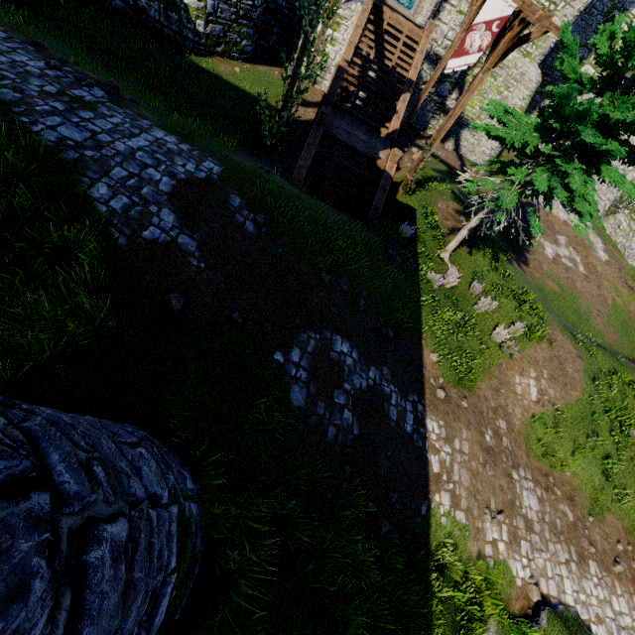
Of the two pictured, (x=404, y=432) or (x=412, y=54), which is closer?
(x=404, y=432)

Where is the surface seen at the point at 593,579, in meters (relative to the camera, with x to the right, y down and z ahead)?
(7.85, 7.45, 9.02)

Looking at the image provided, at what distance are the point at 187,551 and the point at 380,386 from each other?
564cm

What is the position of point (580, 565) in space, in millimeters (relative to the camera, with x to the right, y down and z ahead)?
(7558, 7102, 9109)

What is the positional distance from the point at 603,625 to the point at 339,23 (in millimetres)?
26613

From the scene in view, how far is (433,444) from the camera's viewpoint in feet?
28.2

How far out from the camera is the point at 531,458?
10.4 metres

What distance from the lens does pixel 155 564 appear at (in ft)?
8.38

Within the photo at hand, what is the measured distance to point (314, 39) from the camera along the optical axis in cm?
1049

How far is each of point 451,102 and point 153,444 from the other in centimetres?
2596

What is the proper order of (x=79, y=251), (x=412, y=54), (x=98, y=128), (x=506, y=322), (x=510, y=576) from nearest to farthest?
(x=79, y=251), (x=98, y=128), (x=510, y=576), (x=506, y=322), (x=412, y=54)

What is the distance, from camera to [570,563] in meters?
8.98

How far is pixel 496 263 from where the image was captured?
14609mm

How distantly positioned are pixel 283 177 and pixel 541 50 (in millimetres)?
20318

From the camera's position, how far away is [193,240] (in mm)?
6152

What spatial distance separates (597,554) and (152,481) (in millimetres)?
13256

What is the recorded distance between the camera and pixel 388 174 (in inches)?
466

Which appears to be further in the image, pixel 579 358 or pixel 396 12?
pixel 396 12

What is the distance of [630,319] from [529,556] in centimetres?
1947

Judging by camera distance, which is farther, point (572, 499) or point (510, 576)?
point (572, 499)

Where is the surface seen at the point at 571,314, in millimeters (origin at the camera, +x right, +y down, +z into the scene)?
(13990, -191, 17453)

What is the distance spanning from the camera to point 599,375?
43.5 feet

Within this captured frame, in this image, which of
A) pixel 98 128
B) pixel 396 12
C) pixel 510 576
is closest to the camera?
pixel 98 128
